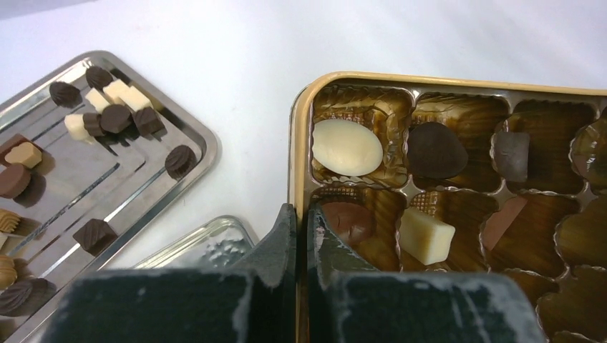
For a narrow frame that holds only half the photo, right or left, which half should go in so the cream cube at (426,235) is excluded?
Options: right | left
left
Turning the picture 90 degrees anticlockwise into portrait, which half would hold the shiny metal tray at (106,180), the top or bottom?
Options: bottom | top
bottom
